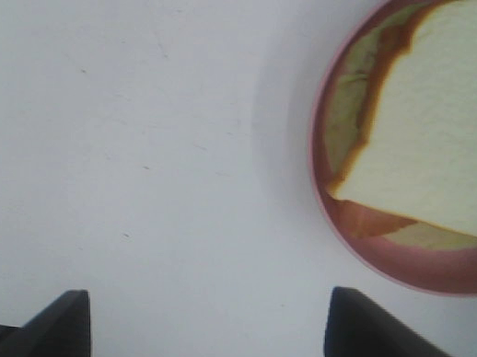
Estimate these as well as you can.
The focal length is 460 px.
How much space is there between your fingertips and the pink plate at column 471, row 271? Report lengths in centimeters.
26.7
